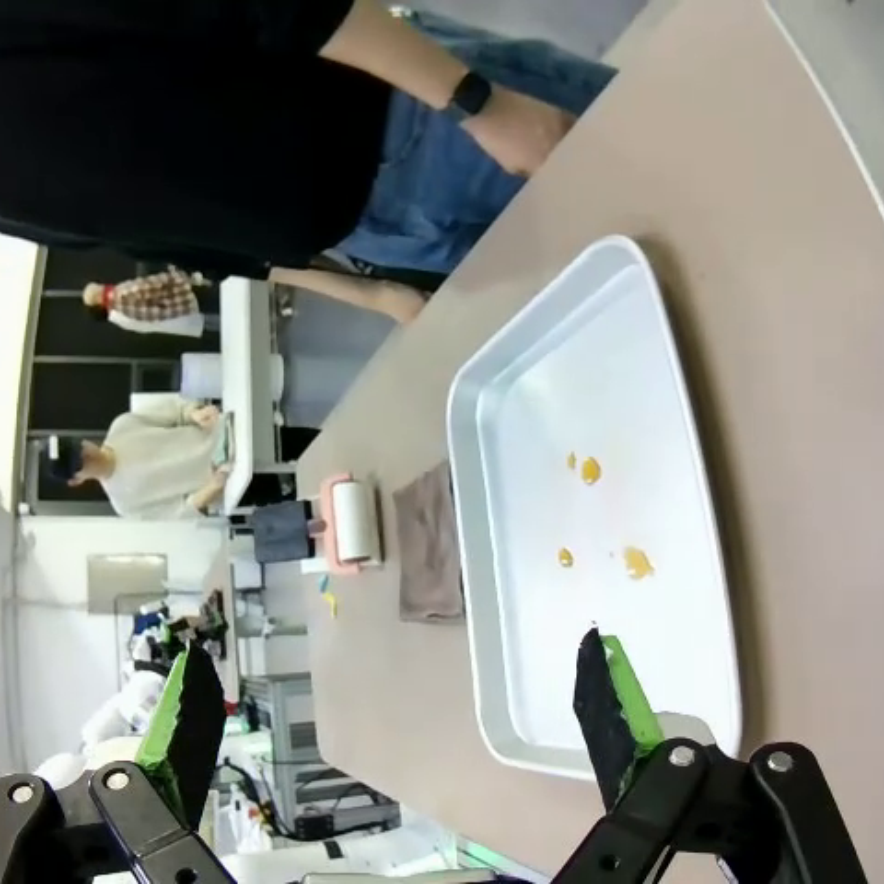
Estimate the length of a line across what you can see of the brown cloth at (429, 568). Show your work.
True size ≈ 16.0 cm
Endpoints: (425, 475), (432, 622)
Apparent size = √((432 - 425)² + (622 - 475)²) = 147 px
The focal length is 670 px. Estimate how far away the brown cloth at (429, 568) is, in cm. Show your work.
Distance = focal length · true size / apparent size = 670 · 16.0 / 147 = 72.9 cm
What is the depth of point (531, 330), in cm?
52.8
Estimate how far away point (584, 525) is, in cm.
47.9
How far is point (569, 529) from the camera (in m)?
0.497
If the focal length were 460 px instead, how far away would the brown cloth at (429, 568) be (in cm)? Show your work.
Distance = focal length · true size / apparent size = 460 · 16.0 / 147 = 50.1 cm
